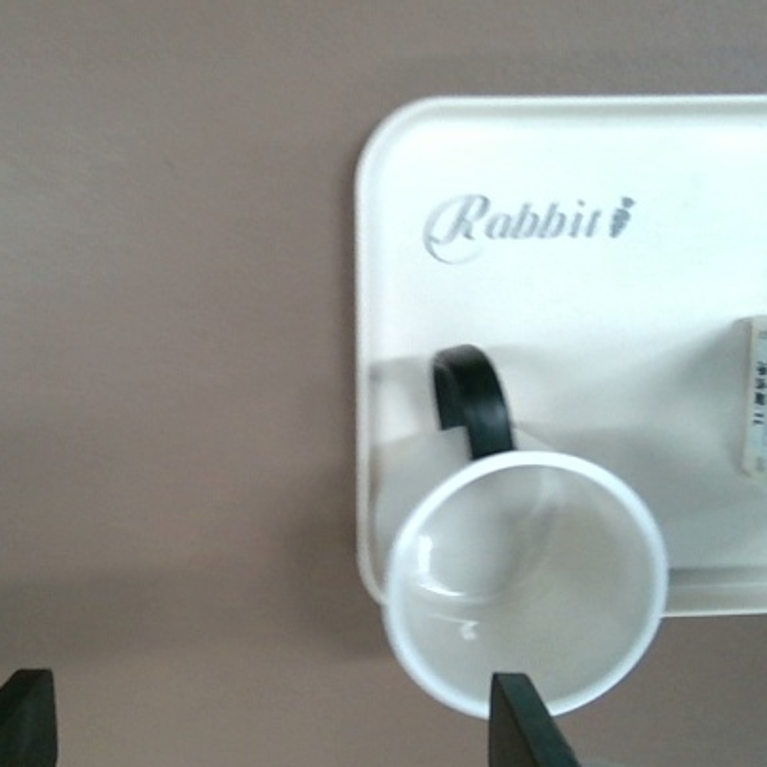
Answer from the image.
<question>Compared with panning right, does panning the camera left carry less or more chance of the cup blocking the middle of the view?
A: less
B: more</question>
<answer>A</answer>
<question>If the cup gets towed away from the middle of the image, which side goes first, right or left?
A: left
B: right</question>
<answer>B</answer>
